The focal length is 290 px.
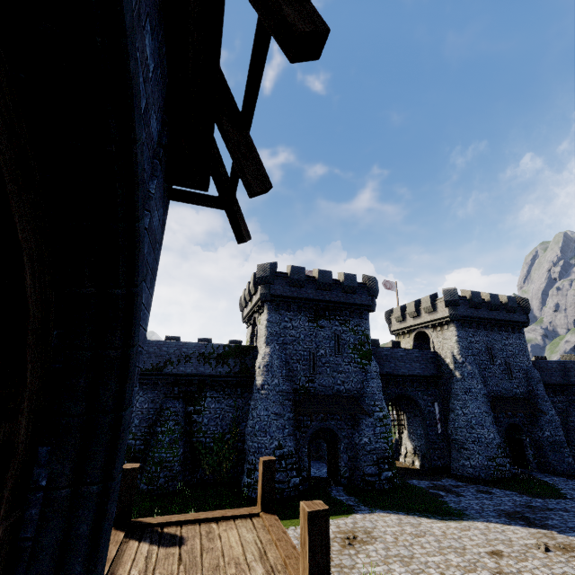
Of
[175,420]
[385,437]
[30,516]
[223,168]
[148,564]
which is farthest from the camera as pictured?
[385,437]

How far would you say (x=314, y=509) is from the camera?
4.13 metres

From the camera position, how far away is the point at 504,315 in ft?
103

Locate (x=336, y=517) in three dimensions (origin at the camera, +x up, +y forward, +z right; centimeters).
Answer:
(-1263, 1576, 268)

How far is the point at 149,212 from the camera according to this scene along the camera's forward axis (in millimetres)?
2566

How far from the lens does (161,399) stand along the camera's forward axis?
22.5 m

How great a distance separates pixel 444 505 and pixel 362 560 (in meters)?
10.1

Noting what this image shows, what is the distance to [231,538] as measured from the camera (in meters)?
5.50

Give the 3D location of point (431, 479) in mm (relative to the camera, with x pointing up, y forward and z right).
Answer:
(-16075, 24094, 12085)

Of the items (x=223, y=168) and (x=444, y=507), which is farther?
(x=444, y=507)

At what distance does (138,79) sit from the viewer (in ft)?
3.49

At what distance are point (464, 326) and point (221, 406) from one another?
2504 centimetres

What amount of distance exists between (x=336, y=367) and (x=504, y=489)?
15246 mm

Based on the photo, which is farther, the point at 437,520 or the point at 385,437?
the point at 385,437

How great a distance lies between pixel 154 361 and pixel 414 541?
65.0ft

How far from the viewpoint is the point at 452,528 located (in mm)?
14664

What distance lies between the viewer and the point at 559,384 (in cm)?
3256

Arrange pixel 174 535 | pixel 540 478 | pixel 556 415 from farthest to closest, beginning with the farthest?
pixel 556 415 → pixel 540 478 → pixel 174 535

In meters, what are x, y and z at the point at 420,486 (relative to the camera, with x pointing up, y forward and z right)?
(-14.51, 20.97, 9.67)

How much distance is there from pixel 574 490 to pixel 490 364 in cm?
1070

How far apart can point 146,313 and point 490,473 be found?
32.4 meters

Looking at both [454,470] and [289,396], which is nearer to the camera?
[289,396]

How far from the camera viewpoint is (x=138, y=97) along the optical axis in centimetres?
109
